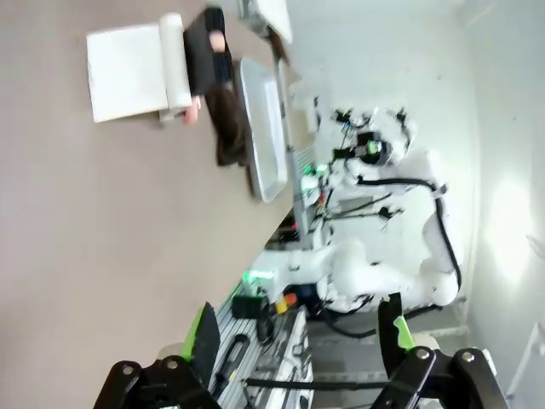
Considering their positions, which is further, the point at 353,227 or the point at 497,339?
the point at 353,227

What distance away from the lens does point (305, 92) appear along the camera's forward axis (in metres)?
2.564

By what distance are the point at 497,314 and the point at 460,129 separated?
2.182 metres

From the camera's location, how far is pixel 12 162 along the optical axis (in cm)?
19.0

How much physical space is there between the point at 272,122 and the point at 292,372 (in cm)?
91.0

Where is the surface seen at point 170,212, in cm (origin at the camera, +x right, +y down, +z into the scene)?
(-14.3, 0.5, 42.0)

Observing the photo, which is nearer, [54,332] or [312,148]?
[54,332]

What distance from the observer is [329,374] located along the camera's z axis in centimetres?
309.7

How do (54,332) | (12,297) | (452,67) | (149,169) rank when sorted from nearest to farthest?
(12,297) → (54,332) → (149,169) → (452,67)

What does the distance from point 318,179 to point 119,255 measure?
2073 millimetres

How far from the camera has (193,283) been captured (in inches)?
18.21

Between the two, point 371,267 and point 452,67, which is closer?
point 371,267

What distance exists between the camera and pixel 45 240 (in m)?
0.222

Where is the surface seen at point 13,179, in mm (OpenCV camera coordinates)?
(-216, -25, 191)

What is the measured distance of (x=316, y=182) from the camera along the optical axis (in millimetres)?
2260

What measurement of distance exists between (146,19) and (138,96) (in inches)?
6.71

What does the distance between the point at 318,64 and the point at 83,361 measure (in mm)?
3922

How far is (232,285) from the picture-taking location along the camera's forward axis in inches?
23.52

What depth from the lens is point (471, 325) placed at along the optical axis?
11.007ft

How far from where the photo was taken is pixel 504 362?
2.259 m

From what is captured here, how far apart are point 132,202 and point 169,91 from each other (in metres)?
0.137

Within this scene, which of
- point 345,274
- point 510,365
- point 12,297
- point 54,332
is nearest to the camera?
point 12,297

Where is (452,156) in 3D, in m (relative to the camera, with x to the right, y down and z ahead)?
(2.166, -0.634, 3.256)
